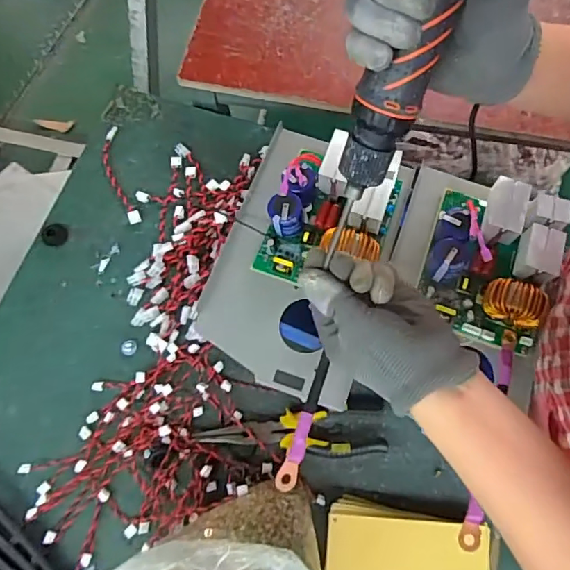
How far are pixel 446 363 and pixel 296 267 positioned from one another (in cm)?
22.5

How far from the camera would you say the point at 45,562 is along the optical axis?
1.800ft

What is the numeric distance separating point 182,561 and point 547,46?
1.494 ft

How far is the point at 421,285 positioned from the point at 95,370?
373 millimetres

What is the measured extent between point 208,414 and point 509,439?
354mm

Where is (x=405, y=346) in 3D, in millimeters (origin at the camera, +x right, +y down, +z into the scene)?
(78, 38, 318)

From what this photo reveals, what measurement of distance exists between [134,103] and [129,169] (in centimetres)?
9.7

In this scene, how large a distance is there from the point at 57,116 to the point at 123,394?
1235 mm

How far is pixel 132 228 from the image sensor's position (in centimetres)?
63.3

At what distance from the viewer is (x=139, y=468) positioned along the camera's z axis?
1.835 feet

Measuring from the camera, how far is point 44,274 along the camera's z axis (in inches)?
24.51

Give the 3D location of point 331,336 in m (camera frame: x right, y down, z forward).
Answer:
(0.035, 0.035, 0.367)

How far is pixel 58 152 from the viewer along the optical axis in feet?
4.428

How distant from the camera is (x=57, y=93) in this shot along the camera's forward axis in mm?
1539

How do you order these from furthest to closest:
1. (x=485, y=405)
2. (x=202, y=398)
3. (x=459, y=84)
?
1. (x=202, y=398)
2. (x=485, y=405)
3. (x=459, y=84)

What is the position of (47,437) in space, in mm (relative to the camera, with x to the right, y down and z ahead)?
(-245, 153, 579)

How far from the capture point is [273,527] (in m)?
0.470

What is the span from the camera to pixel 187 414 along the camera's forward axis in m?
0.562

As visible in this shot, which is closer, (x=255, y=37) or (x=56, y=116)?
(x=255, y=37)

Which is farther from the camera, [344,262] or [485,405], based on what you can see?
[344,262]

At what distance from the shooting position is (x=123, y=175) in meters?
0.652

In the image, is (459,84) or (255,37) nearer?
(459,84)

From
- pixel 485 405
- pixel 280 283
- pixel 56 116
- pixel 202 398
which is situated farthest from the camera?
pixel 56 116
